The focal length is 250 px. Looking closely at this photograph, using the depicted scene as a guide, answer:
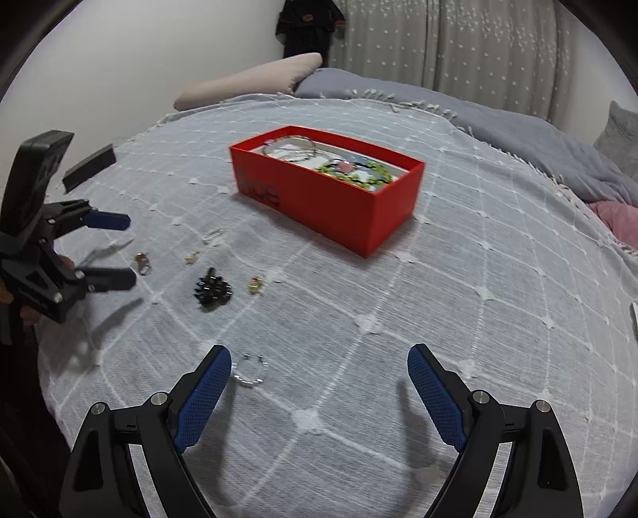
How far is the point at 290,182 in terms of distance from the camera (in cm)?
19.3

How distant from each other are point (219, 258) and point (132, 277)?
7.4 cm

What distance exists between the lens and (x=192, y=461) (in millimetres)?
90

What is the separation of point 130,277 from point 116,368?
6.9cm

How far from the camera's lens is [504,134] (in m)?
0.49

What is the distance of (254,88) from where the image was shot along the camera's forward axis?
2.361 feet

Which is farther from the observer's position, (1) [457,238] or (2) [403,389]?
(1) [457,238]

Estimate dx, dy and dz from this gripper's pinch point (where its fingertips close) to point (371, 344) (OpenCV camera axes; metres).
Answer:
(0.029, 0.001, 0.011)

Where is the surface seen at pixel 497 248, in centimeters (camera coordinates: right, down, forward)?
(18.1, -3.4, 20.2)

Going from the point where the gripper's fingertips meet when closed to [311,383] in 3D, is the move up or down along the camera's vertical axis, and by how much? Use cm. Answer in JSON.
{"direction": "down", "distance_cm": 1.9}

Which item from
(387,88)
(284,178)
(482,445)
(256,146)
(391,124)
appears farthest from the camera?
(387,88)

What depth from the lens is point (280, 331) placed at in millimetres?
146

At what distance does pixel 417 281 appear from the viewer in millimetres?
172

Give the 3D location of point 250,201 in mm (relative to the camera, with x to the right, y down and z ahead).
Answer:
(-73, -84, 244)

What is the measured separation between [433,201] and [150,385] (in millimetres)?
317

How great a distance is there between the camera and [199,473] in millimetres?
86

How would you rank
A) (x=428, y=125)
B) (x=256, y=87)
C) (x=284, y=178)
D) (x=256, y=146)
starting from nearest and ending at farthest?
(x=284, y=178) < (x=256, y=146) < (x=428, y=125) < (x=256, y=87)

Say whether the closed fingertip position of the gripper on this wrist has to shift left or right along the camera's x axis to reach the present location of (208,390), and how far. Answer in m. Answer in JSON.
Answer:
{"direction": "left", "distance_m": 0.045}

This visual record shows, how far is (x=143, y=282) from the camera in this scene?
6.71 inches

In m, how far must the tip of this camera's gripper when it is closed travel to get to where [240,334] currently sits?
0.05

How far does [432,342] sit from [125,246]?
0.976 ft

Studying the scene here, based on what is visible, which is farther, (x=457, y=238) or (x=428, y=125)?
(x=428, y=125)

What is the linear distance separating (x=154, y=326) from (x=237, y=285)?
0.229 feet

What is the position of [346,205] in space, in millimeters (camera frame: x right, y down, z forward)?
(19, -53, 168)

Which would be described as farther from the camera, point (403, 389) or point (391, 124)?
point (391, 124)

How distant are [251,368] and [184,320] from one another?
62 mm

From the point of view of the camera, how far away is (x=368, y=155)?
0.730 feet
